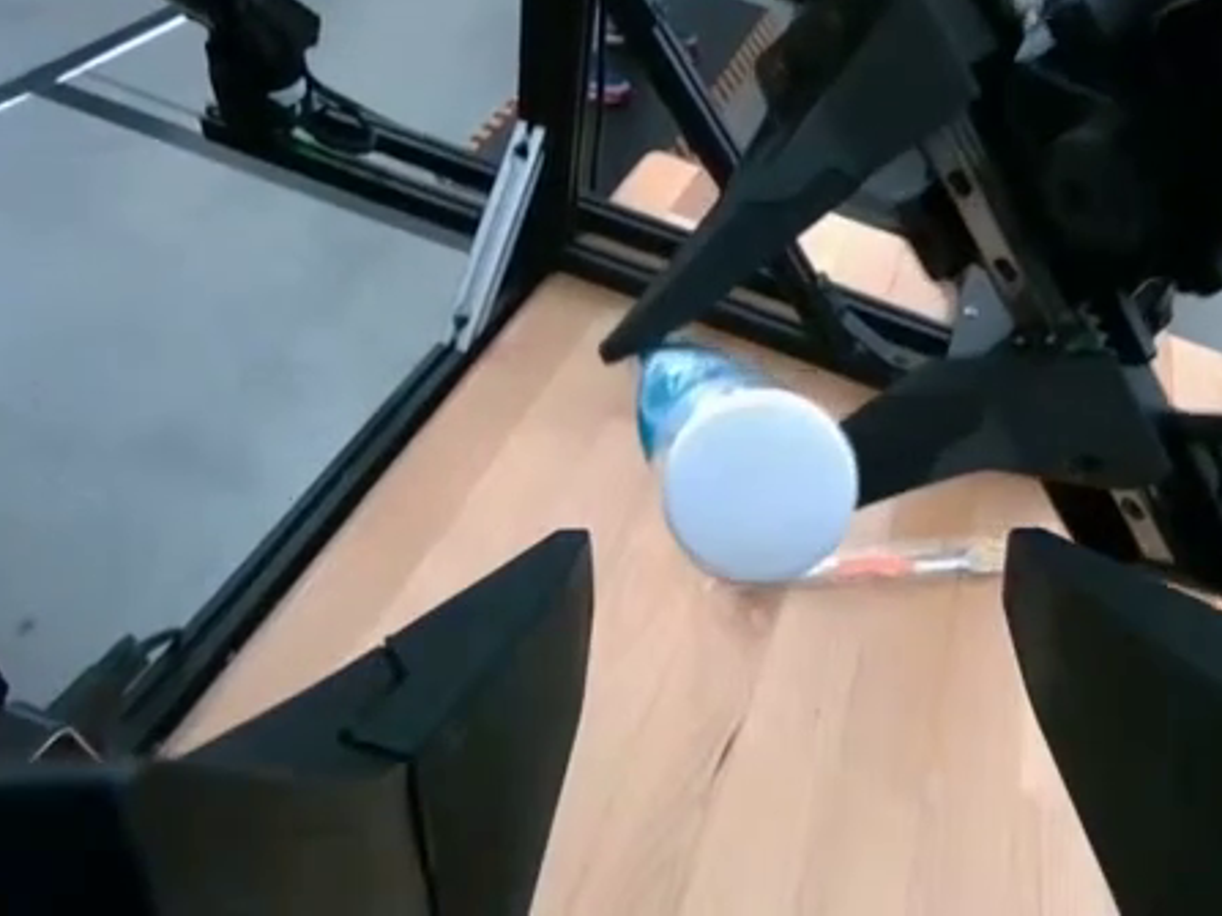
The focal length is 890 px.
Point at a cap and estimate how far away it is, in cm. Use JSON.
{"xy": [764, 488], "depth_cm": 9.9}
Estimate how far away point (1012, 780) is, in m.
0.448
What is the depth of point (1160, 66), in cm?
15.2
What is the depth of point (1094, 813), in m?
0.087
